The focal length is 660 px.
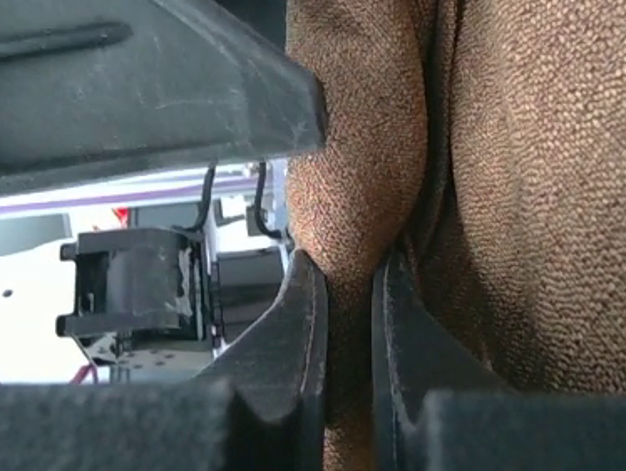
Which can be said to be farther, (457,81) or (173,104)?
(457,81)

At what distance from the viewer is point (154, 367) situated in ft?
1.387

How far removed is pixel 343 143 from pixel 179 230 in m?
0.318

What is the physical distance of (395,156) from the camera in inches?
5.18

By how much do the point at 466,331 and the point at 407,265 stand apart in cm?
1.8

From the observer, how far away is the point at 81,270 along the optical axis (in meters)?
0.404

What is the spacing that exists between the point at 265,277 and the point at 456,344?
0.352 meters

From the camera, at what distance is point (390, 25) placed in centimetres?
12.4

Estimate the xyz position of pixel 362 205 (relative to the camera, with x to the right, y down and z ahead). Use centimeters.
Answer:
(1.0, -0.6, 13.1)

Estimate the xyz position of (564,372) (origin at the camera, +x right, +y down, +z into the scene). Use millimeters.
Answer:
(39, 21, 102)

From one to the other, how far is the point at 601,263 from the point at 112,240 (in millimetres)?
363

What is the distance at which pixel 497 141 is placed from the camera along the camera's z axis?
0.398 feet

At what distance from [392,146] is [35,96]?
0.217 feet

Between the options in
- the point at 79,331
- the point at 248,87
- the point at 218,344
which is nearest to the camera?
the point at 248,87

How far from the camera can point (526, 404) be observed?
0.034m

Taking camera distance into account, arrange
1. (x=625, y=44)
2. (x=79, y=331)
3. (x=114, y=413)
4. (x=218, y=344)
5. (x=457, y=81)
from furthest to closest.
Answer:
(x=218, y=344), (x=79, y=331), (x=457, y=81), (x=625, y=44), (x=114, y=413)

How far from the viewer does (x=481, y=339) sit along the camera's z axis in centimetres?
12.9

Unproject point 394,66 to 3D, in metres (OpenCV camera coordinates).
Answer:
(0.016, -0.033, 0.127)

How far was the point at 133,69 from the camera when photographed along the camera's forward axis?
10.9 centimetres

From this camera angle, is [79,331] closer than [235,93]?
No

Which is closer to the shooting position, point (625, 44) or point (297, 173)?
point (625, 44)

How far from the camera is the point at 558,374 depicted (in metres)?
0.104
